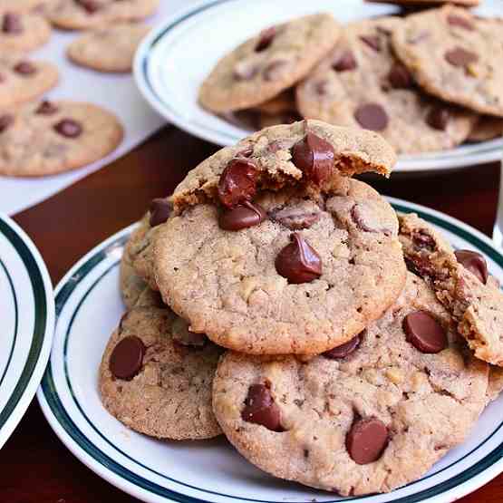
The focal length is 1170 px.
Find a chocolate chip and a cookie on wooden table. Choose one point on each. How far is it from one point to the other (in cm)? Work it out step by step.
Chocolate chip: pixel (314, 158), depth ≈ 31.5 cm
Cookie on wooden table: pixel (357, 401), depth ≈ 30.6 cm
Offset across the image ≈ 6.5 cm
Depth offset = 31.5 − 30.6 = 0.9 cm
Total distance = √(offset across the image² + depth offset²) = √(6.5² + 0.9²) = 6.6 cm
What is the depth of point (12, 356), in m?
0.33
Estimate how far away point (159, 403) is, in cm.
32.2
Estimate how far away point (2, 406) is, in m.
0.31
